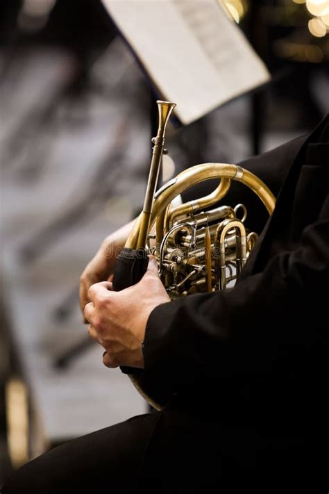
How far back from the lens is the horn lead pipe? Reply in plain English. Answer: The horn lead pipe sits about 1.71 metres away.
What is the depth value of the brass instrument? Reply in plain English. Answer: Around 1.82 metres.
